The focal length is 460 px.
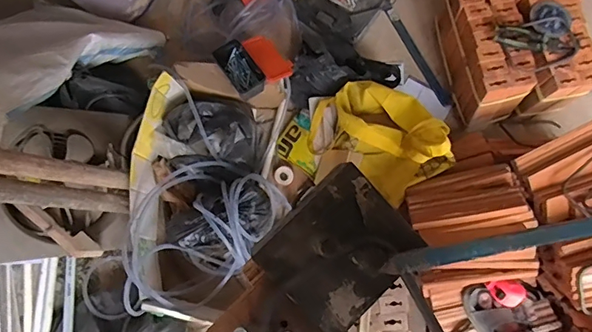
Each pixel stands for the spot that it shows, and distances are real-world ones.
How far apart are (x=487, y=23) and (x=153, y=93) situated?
811mm

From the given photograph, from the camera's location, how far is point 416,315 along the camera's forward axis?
46.53 inches

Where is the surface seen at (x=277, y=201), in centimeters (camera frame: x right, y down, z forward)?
(-4.7, 9.0, 117.5)

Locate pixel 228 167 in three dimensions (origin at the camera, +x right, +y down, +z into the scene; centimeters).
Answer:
(-16.6, 0.4, 114.0)

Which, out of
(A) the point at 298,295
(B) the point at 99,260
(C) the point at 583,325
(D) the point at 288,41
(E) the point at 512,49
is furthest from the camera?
(D) the point at 288,41

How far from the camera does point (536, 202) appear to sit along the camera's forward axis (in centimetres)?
100.4

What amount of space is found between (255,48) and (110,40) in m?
0.35

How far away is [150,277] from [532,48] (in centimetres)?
102.2

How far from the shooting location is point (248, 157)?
3.747ft

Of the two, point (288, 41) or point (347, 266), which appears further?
point (288, 41)

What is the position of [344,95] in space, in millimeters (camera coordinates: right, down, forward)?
(127, -184, 1200)

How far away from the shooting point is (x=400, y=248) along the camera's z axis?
1.004ft

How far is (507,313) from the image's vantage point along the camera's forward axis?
96.9 centimetres

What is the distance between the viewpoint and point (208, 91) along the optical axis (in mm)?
1152

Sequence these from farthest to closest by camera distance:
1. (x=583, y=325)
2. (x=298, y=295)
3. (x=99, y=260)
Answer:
(x=99, y=260) → (x=583, y=325) → (x=298, y=295)

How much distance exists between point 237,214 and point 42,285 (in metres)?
0.58

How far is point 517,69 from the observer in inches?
42.68

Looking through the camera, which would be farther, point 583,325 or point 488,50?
point 488,50

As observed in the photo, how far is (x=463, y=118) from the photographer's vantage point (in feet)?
4.10

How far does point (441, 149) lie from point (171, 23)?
833mm

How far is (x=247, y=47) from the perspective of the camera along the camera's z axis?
117.6cm

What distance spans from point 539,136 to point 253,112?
806mm

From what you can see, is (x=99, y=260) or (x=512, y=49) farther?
(x=99, y=260)
